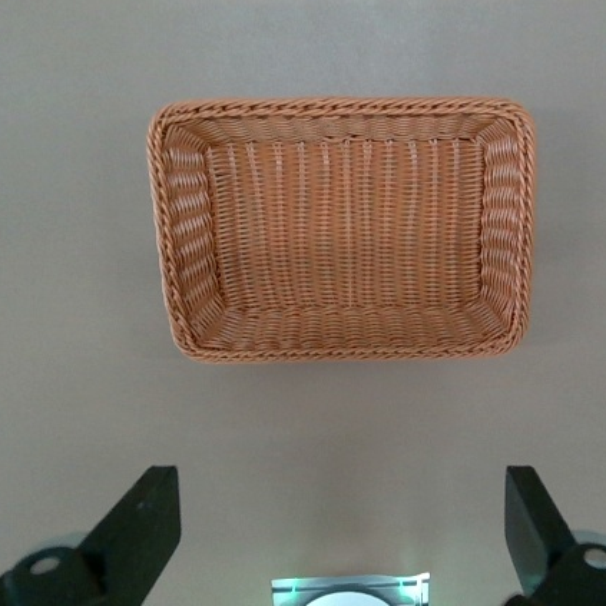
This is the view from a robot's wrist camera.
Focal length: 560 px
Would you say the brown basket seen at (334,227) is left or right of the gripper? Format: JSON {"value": "left"}
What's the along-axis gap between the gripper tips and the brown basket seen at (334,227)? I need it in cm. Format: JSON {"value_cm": 40.9}
